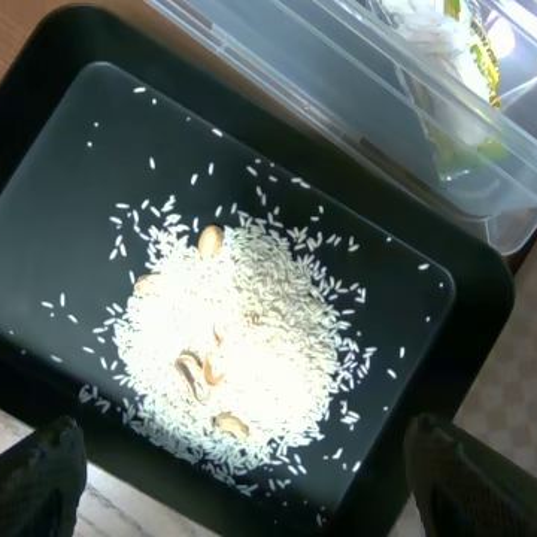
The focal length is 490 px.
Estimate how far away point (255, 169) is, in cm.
27.2
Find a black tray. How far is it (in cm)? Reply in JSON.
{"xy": [8, 230], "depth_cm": 26.1}
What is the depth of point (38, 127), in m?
0.26
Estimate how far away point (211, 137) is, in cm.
27.1
